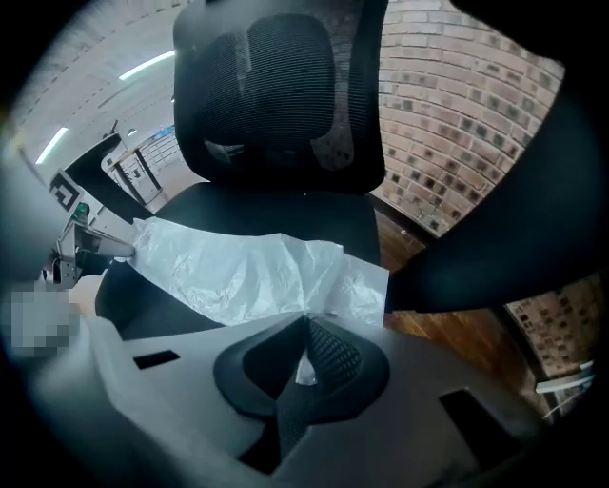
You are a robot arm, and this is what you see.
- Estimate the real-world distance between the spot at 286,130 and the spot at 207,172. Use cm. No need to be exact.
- 25cm.
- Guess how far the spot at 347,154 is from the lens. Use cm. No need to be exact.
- 21cm.
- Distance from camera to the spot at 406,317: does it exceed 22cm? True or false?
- True.
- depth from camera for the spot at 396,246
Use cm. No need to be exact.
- 71cm.
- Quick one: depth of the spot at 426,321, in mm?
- 451mm.
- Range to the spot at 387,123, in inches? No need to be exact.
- 21in.
